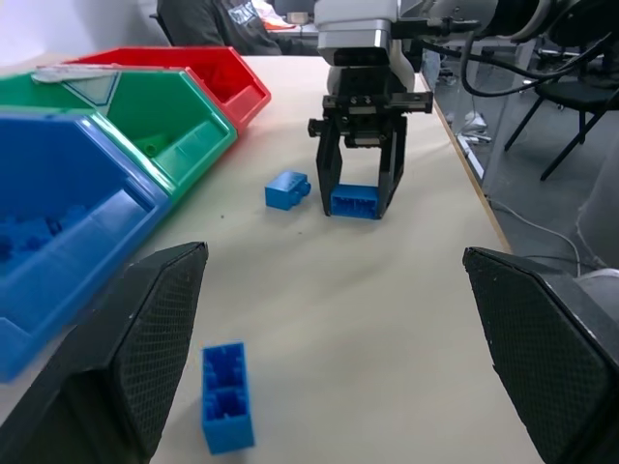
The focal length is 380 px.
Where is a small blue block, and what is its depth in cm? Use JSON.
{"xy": [284, 192], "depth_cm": 27.6}
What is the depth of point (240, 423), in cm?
12.9
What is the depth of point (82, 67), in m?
0.327
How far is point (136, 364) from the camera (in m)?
0.061
